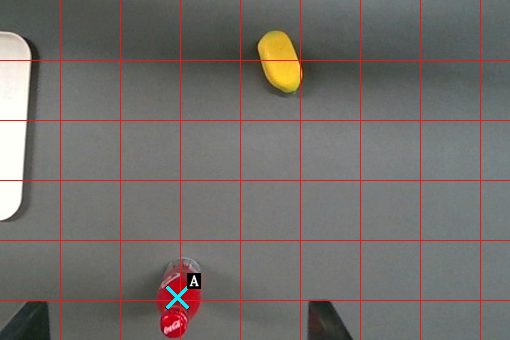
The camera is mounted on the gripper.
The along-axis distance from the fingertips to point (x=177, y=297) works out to 31.5cm.
